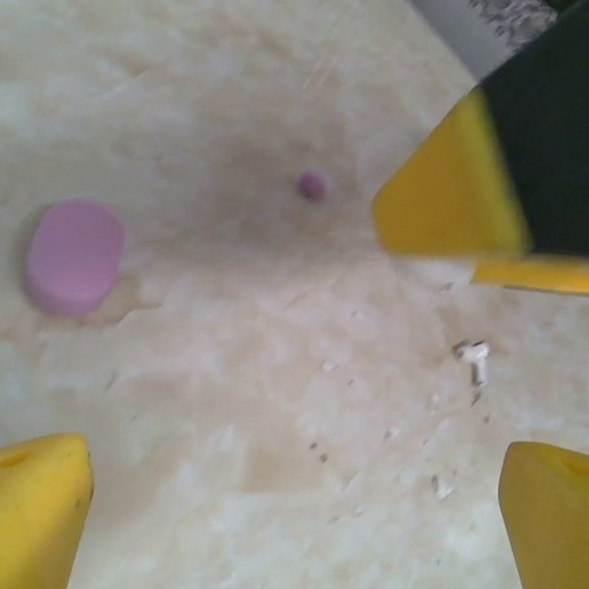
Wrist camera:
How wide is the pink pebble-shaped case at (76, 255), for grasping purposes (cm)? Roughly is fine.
Approximately 4cm.
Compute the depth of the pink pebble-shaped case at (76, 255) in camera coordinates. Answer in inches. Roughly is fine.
Depth: 10in.
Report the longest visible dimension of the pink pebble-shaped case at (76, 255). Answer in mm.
Around 60mm long.
